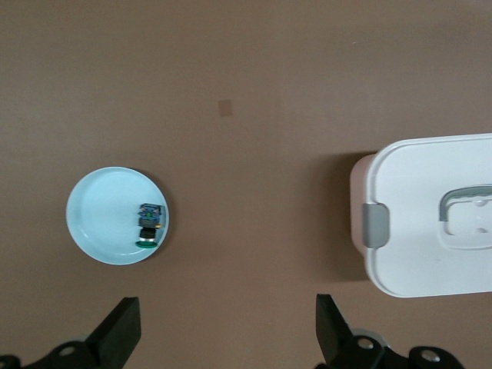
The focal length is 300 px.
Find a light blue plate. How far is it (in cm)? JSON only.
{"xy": [103, 205], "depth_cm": 55.7}
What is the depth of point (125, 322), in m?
0.132
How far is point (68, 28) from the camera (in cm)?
52.0
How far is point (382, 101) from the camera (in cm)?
55.5
